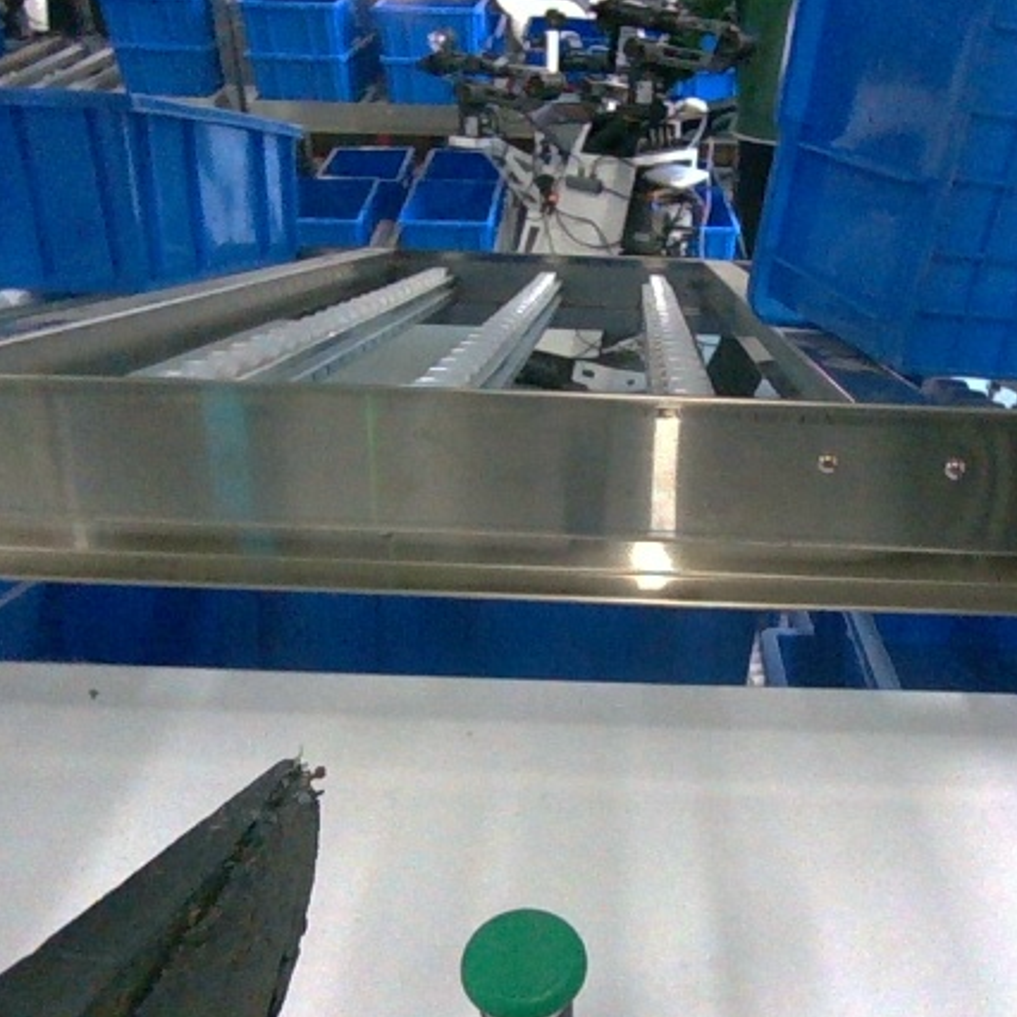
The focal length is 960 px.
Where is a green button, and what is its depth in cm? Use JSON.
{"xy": [524, 960], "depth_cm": 28.7}
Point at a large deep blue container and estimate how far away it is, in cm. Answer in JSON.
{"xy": [99, 192], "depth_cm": 84.9}
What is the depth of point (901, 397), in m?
0.483
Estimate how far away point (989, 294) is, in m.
0.473
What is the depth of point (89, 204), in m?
0.854
